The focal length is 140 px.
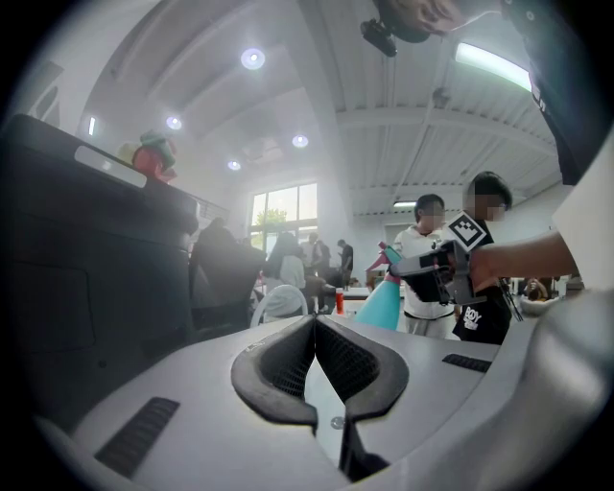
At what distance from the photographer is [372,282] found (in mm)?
3825

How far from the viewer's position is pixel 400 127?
4.771 ft

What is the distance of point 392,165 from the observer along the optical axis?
2299 millimetres

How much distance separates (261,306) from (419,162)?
3.25 metres

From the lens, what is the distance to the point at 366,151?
6.729 feet

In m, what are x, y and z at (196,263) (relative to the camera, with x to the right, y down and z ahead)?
(-0.461, 0.078, 0.504)

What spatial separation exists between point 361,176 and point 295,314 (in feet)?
9.29

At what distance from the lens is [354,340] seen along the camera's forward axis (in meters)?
0.07

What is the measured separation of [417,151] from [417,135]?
38.3cm

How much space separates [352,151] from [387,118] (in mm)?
833

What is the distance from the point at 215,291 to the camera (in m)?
0.63

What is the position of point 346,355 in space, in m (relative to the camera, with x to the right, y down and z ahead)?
(0.022, 0.064, 0.070)

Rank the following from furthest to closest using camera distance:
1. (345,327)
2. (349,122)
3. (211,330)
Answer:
(349,122) > (211,330) > (345,327)

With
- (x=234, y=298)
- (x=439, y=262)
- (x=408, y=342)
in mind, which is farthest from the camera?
(x=234, y=298)

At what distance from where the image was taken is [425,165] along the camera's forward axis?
213.3cm

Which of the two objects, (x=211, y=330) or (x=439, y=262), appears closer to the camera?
(x=439, y=262)

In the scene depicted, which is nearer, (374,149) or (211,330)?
(211,330)

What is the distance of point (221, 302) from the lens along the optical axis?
26.63 inches

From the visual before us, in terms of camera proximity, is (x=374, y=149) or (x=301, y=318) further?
(x=374, y=149)

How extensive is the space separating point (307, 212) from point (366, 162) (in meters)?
2.09

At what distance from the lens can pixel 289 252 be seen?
132.8 cm

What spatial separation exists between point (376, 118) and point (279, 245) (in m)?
1.85

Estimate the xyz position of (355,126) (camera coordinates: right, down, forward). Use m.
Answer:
(0.570, -1.457, 1.448)
